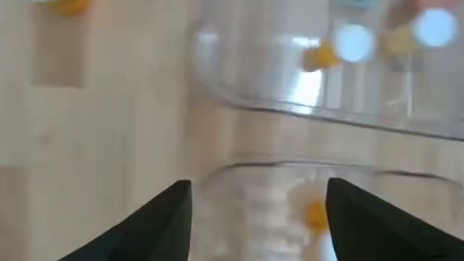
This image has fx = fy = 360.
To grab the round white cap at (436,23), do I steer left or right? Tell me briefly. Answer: My answer: right.
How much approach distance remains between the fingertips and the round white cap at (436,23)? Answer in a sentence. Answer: I'd say 16.4cm.
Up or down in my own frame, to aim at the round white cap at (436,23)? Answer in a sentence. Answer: Head up to aim at the round white cap at (436,23).
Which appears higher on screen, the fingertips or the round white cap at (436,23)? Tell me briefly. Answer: The round white cap at (436,23) is higher in the frame.
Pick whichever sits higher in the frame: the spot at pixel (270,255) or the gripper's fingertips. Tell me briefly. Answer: The gripper's fingertips are higher in the frame.
